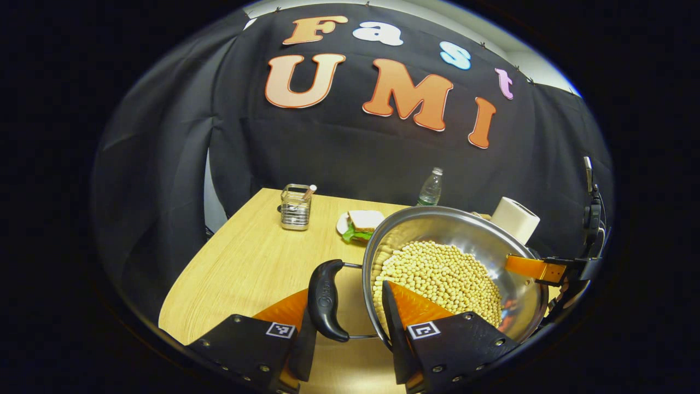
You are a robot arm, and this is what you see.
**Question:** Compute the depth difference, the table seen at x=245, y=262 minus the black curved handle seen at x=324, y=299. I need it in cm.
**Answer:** 18.3

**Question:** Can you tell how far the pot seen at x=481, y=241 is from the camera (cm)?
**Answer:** 23.3

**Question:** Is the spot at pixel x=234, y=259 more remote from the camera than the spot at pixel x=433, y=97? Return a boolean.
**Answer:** False

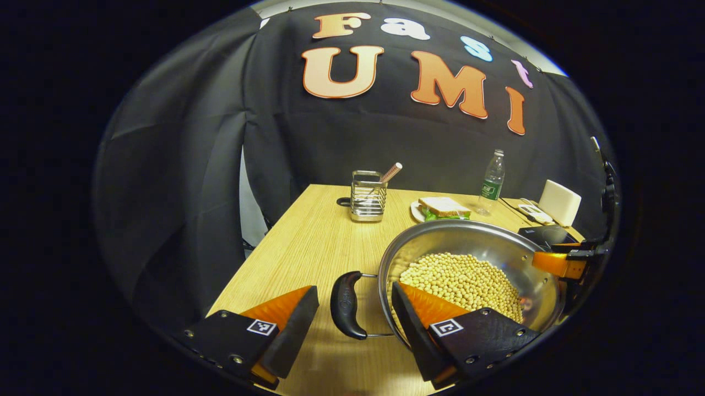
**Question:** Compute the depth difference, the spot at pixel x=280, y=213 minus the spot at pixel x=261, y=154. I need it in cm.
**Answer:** 14.2

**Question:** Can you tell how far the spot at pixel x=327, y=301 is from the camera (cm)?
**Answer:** 17.8

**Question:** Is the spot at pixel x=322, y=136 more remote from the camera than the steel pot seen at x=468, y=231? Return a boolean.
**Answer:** True

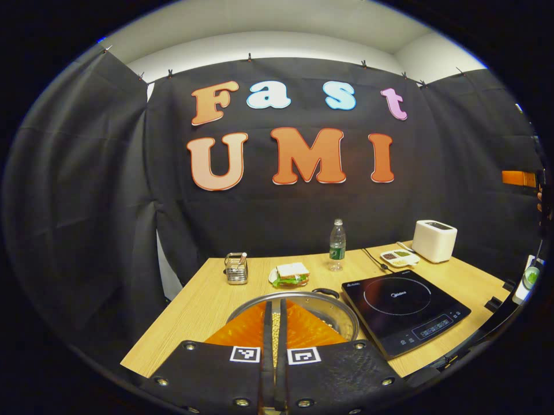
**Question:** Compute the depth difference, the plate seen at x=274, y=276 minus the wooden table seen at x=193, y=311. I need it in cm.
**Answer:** 20.9

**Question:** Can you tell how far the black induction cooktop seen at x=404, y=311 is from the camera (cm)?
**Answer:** 28.9

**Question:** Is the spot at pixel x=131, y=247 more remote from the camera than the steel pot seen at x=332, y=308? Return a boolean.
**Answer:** True

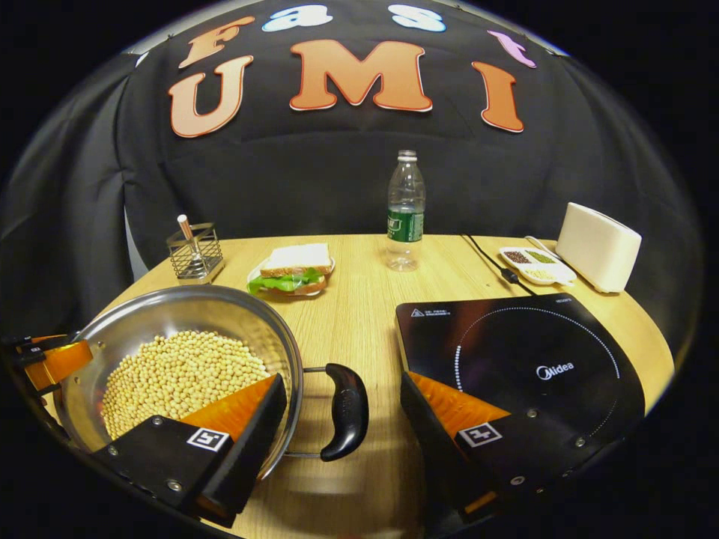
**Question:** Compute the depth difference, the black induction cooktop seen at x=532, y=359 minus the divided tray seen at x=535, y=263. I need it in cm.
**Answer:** -26.4

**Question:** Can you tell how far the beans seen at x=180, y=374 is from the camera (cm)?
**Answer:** 17.2

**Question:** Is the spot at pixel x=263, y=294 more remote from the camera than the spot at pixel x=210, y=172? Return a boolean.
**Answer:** False

